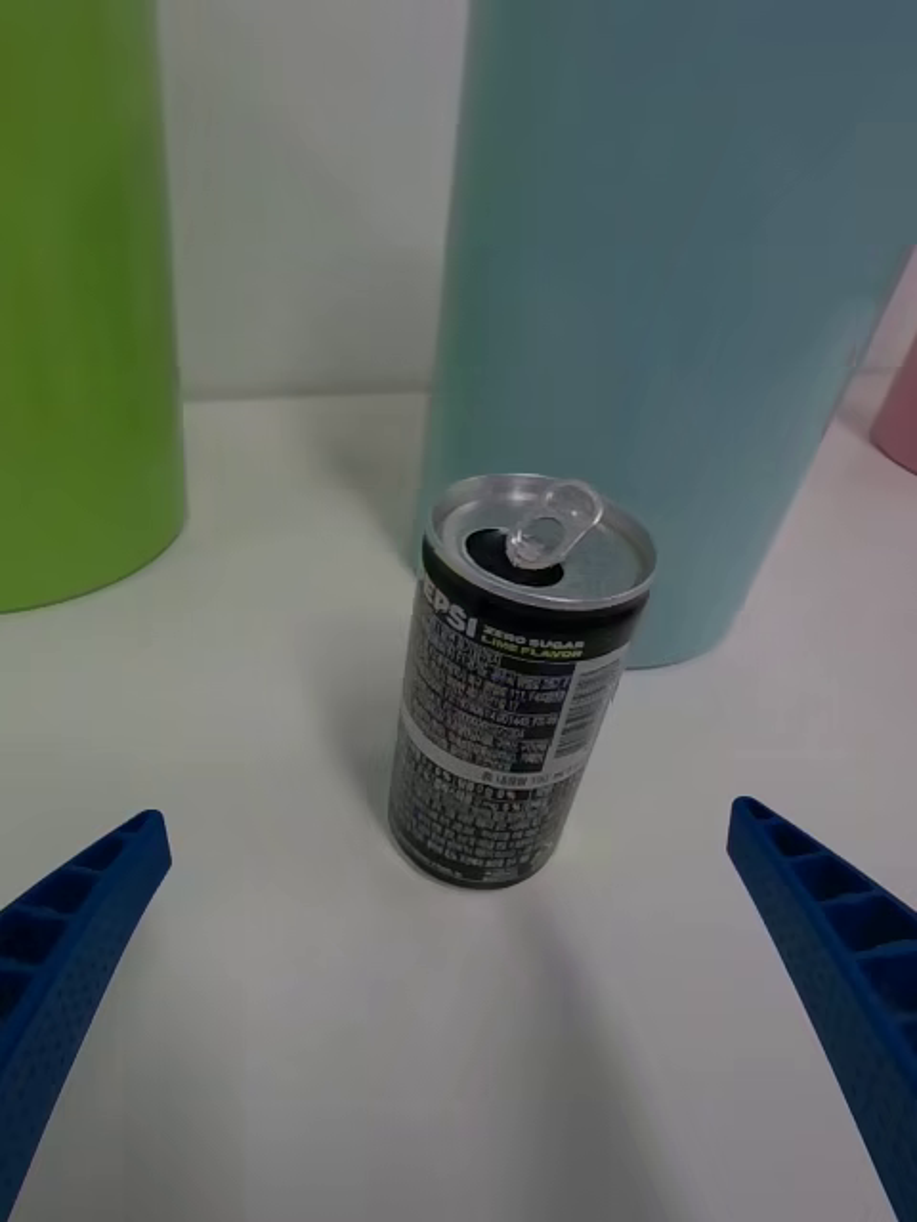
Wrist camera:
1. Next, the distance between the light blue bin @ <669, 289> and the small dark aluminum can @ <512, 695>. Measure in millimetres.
About 129 millimetres.
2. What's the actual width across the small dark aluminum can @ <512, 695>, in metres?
About 0.050 metres.
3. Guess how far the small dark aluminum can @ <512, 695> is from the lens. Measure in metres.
About 0.161 metres.
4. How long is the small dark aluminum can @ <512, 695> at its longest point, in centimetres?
About 11.1 centimetres.
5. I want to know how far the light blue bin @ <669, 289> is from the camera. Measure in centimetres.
About 21.1 centimetres.
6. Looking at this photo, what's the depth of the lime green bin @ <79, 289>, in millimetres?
About 233 millimetres.
